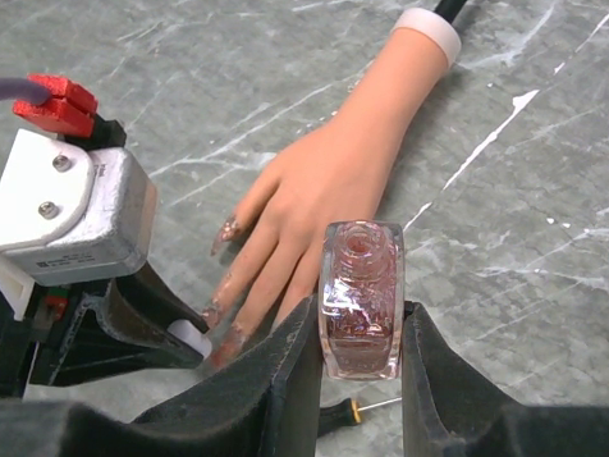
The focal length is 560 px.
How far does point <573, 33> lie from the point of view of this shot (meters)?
About 0.387 m
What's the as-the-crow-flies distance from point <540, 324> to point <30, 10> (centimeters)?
About 49.6 cm
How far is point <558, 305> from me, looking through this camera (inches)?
About 13.1 in
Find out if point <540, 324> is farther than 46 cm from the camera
No
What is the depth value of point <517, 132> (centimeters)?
About 37.6 cm
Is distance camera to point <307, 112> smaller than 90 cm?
Yes
